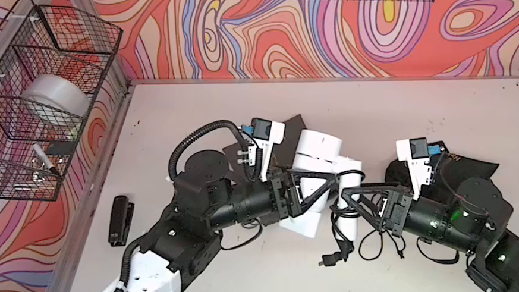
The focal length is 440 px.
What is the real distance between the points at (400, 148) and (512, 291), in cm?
23.7
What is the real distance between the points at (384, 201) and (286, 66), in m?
0.70
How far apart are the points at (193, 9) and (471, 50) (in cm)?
74.6
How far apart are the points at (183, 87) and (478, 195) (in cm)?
91.7
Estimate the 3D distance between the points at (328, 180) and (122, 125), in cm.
71.3
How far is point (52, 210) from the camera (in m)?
0.92
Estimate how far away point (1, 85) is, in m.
0.73
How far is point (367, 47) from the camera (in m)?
1.20
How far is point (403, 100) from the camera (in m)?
1.20
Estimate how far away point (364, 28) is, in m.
1.15
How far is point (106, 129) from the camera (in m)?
1.17
